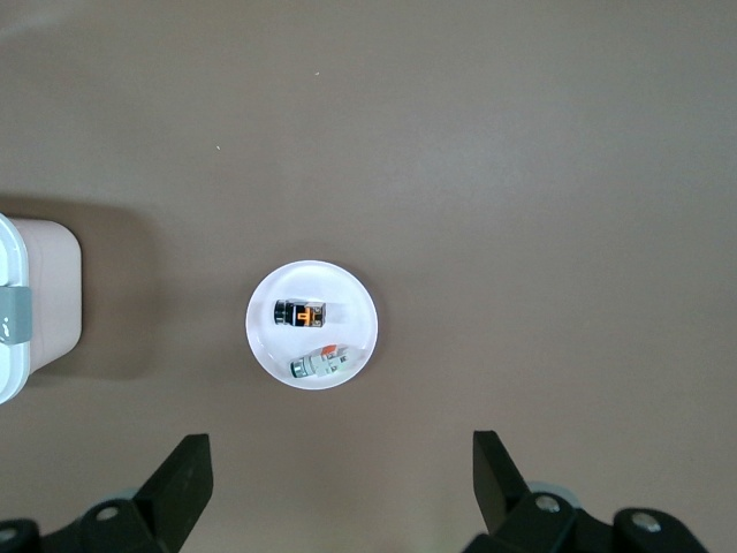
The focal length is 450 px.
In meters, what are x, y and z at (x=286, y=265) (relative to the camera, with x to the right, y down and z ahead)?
(-0.116, -0.018, 0.612)

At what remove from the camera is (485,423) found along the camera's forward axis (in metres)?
0.645

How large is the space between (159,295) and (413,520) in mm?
506

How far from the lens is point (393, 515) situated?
2.205ft

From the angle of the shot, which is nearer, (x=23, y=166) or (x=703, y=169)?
(x=703, y=169)

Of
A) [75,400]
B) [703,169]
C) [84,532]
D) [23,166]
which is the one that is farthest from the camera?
[75,400]

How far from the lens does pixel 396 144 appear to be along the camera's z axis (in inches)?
23.56

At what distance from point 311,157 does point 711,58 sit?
20.87 inches

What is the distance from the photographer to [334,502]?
674 millimetres

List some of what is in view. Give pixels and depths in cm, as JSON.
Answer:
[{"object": "green cap", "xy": [320, 364], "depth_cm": 61.3}, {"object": "white box", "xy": [33, 302], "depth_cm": 51.9}, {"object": "orange switch", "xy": [302, 315], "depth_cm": 59.9}]

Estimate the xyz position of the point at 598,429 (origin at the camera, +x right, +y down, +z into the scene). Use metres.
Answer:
(0.328, 0.218, 0.638)

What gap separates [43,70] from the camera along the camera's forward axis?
608 millimetres

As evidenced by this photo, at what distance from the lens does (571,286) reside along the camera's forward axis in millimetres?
613

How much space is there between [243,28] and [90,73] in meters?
0.222

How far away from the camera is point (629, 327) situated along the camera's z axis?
61.7 centimetres

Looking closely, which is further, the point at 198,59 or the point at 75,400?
the point at 75,400

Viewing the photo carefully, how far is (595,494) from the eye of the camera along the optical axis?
0.652m

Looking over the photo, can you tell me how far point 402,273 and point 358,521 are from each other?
1.267 feet
